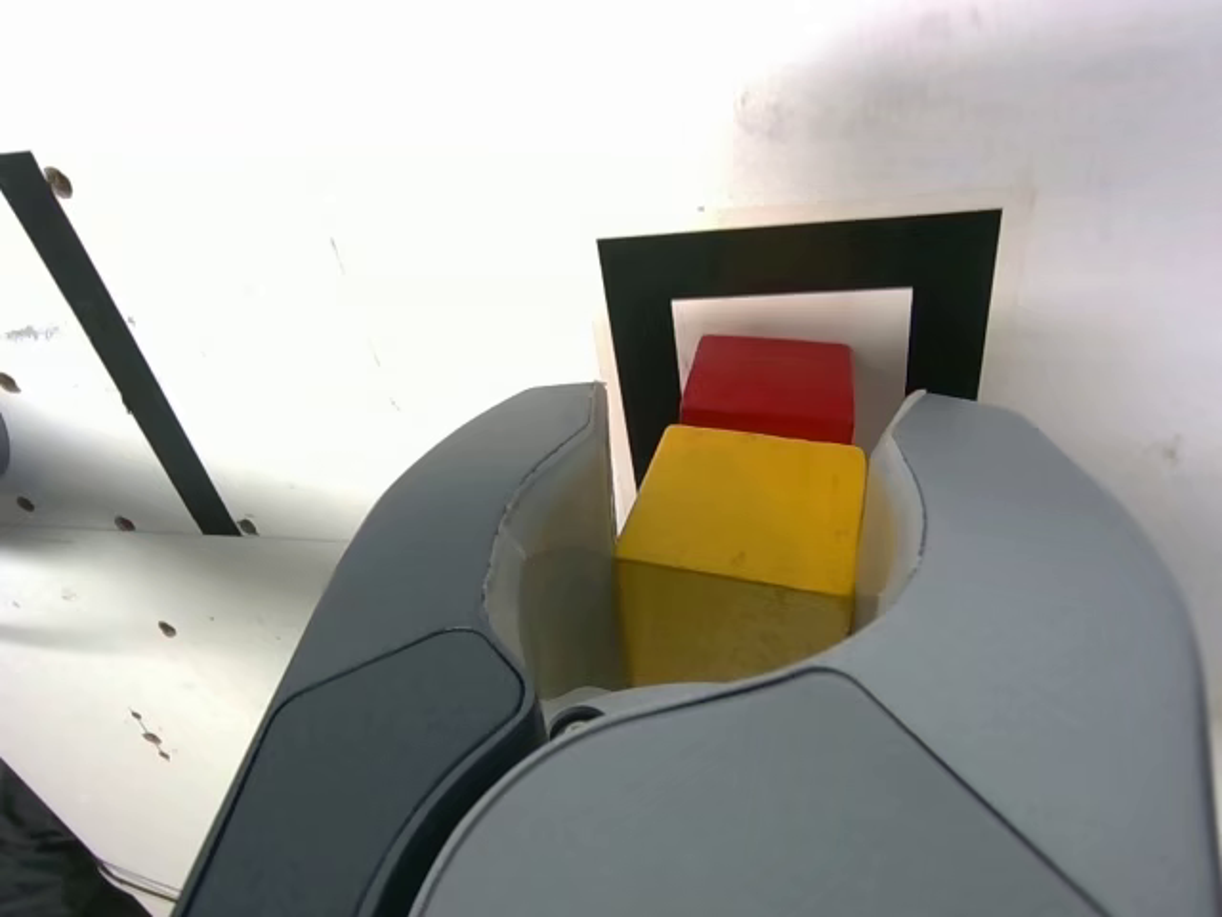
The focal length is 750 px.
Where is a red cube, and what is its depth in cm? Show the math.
Position in the image: (770, 386)
Edge pixels: (687, 377), (854, 394)
Size in pixels = sqrt((854 - 687)**2 + (394 - 377)**2) = 168 px
Real size ~ 4.0 cm
Distance from the camera = focal length * real size / size in pixels = 750 * 4.0 / 168 = 17.9 cm
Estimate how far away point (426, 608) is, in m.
0.078
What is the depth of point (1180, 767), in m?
0.054
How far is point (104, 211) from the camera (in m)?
0.229
